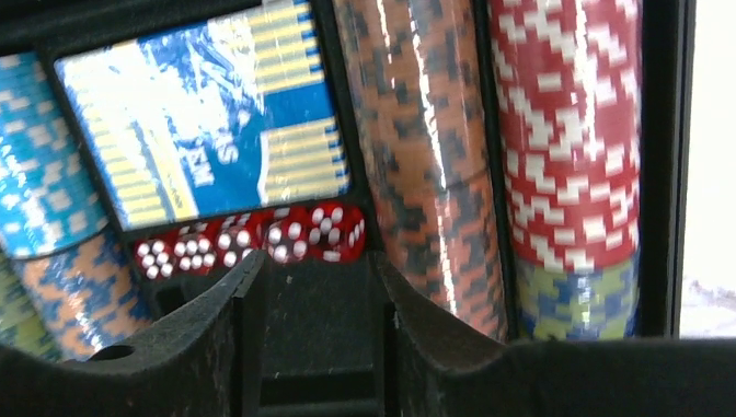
### Can you tell how far the blue card box at (208, 109) is from the camera?
A) 15.6 centimeters
B) 10.8 centimeters
A) 15.6 centimeters

### What's the depth to the point at (599, 251)?
A) 7.6 centimeters
B) 14.9 centimeters
B) 14.9 centimeters

### Measure the blue card box at (208, 109) to the point at (440, 284), straight line.
A) 9.6 centimeters
B) 4.5 centimeters
C) 20.9 centimeters
A) 9.6 centimeters

### The point at (490, 275) — depth?
A) 10.2 centimeters
B) 16.2 centimeters
B) 16.2 centimeters

### How far away from the viewer does the point at (379, 162) sit?
A) 14.6 centimeters
B) 5.3 centimeters
C) 10.4 centimeters
D) 7.4 centimeters
A) 14.6 centimeters

